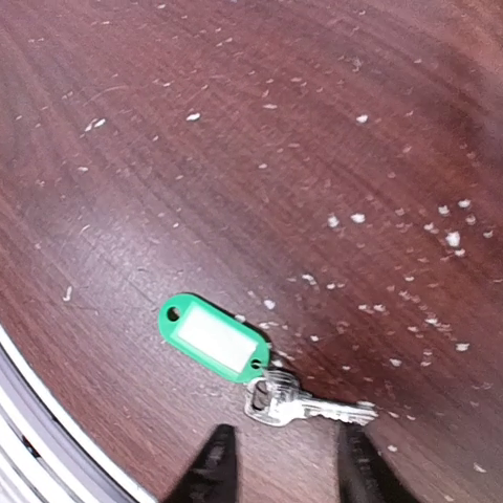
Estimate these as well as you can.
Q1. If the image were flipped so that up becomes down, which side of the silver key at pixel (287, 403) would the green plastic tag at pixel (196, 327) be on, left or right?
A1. Left

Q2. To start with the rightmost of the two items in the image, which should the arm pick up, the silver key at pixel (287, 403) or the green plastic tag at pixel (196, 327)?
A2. The silver key

